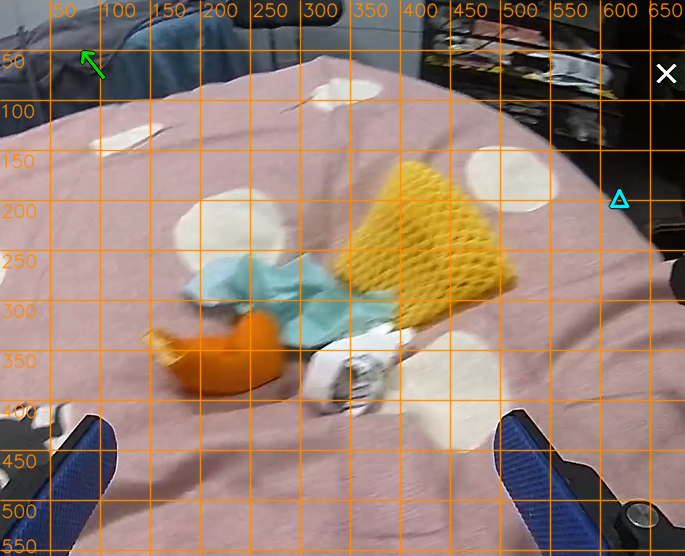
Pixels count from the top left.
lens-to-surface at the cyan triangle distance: 179.9cm
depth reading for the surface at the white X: 157.5cm
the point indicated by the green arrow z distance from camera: 73.3cm
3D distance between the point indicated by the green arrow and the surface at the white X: 214.8cm
